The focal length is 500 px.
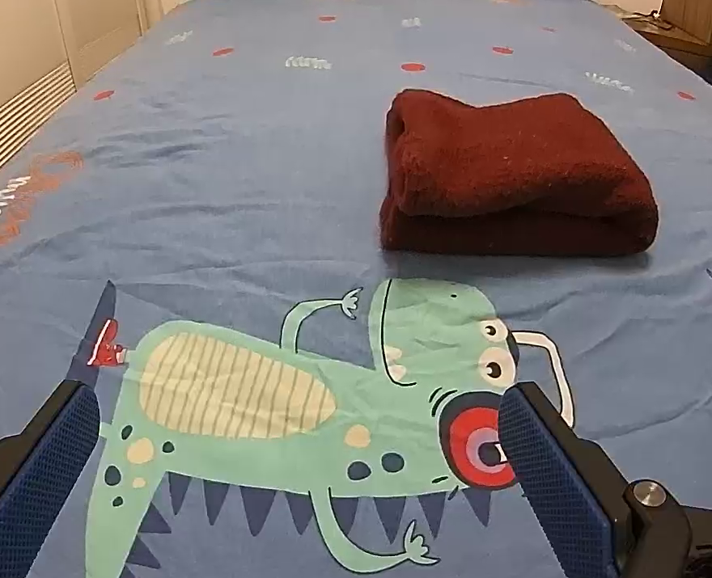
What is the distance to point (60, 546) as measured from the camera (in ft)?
0.624

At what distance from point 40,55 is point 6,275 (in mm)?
876

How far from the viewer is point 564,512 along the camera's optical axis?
81mm

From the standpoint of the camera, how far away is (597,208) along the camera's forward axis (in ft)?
1.013

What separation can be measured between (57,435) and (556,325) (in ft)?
0.915

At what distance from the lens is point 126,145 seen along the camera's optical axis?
0.478 meters

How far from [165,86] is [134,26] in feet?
3.417

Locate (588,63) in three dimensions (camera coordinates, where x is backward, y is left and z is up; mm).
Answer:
(-718, -407, 366)

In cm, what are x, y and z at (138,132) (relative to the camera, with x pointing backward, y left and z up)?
(-50.4, 24.3, 17.4)

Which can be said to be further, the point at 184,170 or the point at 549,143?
the point at 184,170

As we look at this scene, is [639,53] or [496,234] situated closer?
[496,234]

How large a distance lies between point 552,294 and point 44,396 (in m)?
0.324

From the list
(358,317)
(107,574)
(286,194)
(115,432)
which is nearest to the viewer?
(107,574)

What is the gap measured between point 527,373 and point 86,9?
1.388m

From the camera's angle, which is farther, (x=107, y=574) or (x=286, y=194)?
(x=286, y=194)

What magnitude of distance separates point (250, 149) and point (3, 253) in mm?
254

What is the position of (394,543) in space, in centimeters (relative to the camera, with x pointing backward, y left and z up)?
(-20.7, -2.0, -11.6)

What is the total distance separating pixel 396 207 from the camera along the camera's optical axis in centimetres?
32.1

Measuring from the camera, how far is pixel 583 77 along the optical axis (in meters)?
0.658

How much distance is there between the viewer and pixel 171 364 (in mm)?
277

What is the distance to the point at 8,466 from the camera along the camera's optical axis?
0.224ft

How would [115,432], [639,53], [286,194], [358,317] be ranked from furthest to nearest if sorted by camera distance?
[639,53] → [286,194] → [358,317] → [115,432]

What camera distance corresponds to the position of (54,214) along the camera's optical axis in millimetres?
388
